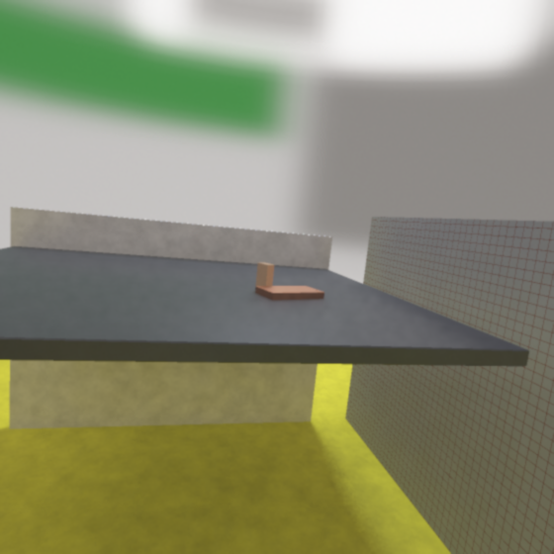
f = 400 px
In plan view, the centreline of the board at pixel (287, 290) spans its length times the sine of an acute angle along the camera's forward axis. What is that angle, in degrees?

32 degrees

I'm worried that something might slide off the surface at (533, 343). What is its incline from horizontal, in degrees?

90 degrees

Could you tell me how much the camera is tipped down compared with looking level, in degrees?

8 degrees

